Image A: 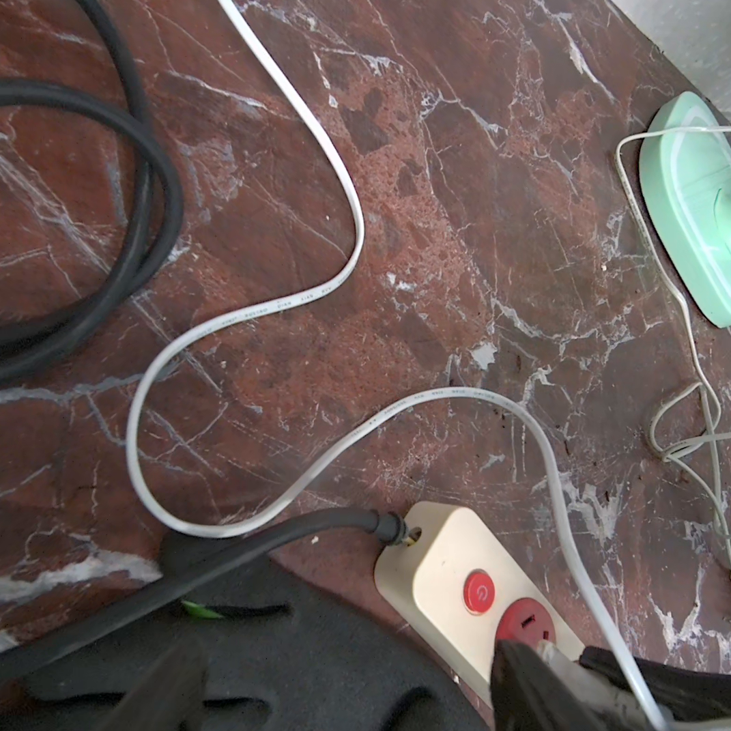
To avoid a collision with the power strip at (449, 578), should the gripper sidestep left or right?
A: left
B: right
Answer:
A
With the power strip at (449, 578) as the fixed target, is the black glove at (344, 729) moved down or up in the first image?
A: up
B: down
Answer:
A
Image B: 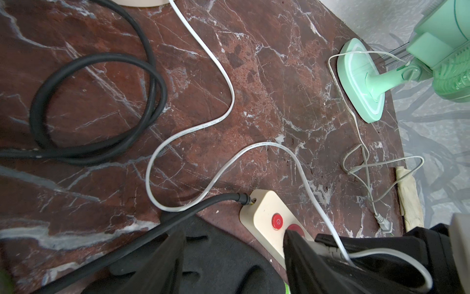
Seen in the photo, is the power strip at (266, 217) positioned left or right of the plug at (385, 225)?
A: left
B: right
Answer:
A
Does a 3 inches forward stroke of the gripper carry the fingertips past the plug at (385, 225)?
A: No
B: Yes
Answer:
A
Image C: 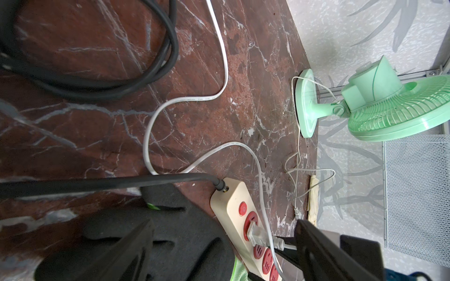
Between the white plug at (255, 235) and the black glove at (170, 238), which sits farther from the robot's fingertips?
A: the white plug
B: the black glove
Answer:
A
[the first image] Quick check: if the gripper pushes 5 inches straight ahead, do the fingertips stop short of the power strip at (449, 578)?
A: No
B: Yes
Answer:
A
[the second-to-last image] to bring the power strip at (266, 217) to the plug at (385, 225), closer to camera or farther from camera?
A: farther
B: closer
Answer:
A
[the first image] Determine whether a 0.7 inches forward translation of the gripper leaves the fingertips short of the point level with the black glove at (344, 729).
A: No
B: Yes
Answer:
B
